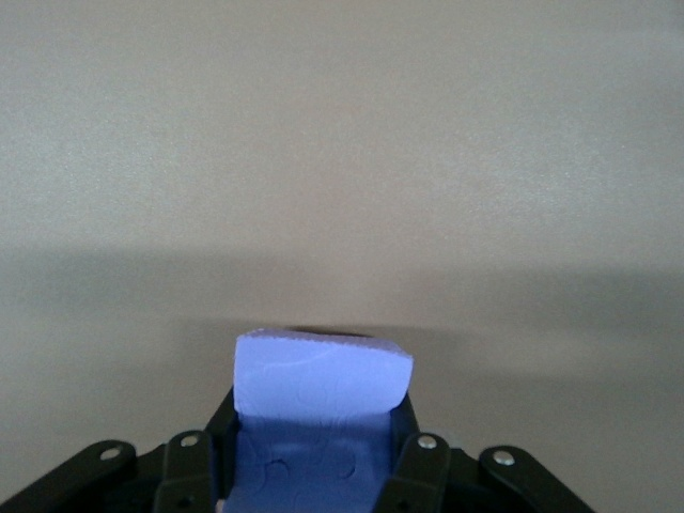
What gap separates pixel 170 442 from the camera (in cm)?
11.5

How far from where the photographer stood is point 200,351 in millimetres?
204

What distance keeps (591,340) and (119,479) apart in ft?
0.67

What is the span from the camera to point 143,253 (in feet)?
0.66

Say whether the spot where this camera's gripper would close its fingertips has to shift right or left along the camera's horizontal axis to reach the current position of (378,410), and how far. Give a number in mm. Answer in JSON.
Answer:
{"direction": "right", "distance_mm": 21}

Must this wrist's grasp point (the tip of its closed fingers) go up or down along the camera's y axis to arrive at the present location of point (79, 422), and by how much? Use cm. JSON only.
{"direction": "down", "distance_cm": 2.0}

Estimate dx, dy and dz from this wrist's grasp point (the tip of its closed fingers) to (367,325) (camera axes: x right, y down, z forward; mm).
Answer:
(21, -31, 38)

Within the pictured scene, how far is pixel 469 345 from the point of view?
0.666 feet

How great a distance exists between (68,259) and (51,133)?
0.06m

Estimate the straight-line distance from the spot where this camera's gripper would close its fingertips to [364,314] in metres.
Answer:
0.06

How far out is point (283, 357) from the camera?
129 millimetres

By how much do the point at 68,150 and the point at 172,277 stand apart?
78mm

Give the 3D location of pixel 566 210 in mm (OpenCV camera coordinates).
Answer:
(106, -24, 197)

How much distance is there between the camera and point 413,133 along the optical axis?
0.638ft

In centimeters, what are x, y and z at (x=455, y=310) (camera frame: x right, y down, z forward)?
(5.4, 2.4, 20.2)

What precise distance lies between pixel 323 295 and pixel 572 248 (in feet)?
0.40

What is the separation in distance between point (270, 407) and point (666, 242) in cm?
19.9

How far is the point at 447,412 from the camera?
0.21m

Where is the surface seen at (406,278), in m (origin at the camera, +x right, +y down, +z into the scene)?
(0.030, 0.008, 0.200)

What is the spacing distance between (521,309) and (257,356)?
0.14 metres

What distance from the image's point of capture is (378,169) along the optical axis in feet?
0.64

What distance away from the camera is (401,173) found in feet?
0.64
